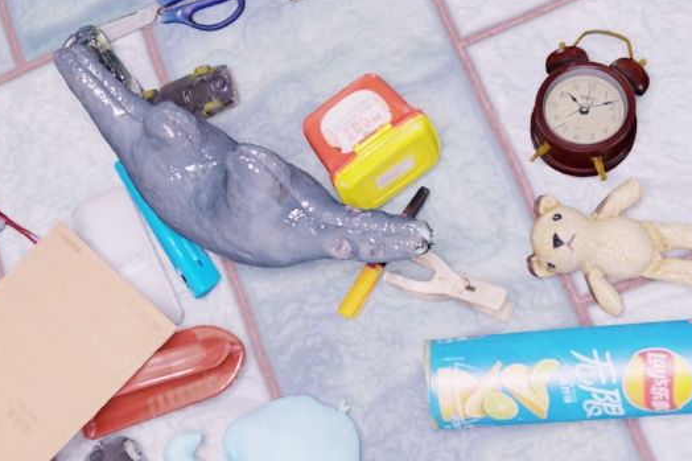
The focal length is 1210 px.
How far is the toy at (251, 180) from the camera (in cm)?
95.7
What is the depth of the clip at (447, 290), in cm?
94.1
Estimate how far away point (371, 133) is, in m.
0.93
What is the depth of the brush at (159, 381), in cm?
96.5
